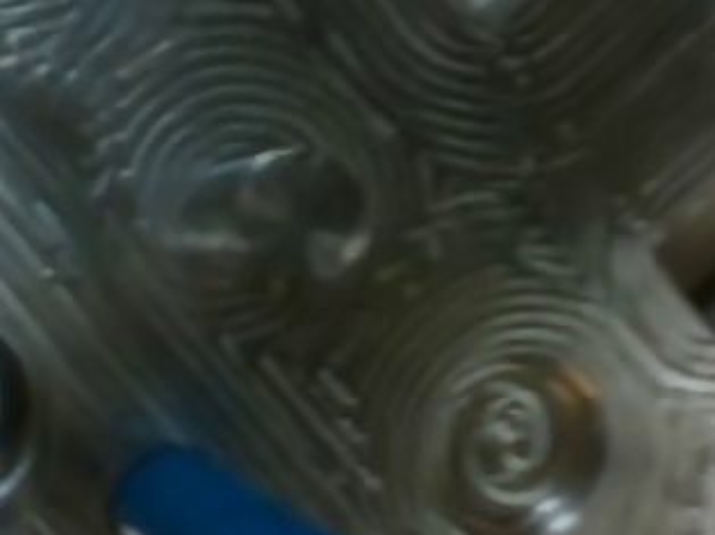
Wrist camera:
lens-to-fixture at [547, 199] distance ... 0.22 m.
the surface at [627, 33] depth (from camera) ... 0.22 m.
the surface at [711, 192] depth (from camera) ... 0.23 m.
measured depth of the surface at [203, 201] ... 0.20 m.
